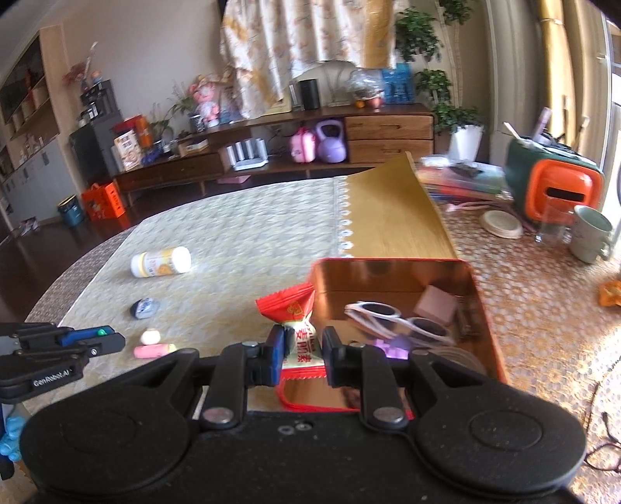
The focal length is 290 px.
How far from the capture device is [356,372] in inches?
3.69

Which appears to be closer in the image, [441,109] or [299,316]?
[299,316]

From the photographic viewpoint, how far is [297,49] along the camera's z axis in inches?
55.72

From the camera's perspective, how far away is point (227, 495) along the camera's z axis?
35 millimetres

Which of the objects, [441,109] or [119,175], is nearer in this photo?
[441,109]

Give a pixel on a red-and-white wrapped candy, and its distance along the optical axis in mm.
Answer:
(298,323), 141 mm

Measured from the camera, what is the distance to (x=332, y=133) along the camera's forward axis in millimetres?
1619

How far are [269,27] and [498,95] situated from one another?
1437 millimetres

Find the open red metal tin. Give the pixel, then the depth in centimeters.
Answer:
[483,323], 23.5 centimeters

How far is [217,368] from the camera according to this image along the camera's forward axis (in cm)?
7.7

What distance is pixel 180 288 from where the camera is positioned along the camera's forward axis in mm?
434

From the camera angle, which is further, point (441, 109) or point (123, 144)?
point (123, 144)

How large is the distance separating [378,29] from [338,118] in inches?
25.82

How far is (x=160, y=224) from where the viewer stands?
2.122 ft

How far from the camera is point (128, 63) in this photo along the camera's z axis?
5.491 feet

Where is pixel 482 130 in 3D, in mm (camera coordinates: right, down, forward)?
(1046, -792, 1338)

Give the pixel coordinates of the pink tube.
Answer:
[155, 351]

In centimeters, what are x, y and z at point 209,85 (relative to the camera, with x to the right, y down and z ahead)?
(-68.6, -128.5, 170.4)

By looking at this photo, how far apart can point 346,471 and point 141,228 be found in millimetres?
755

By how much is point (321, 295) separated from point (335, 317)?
32mm
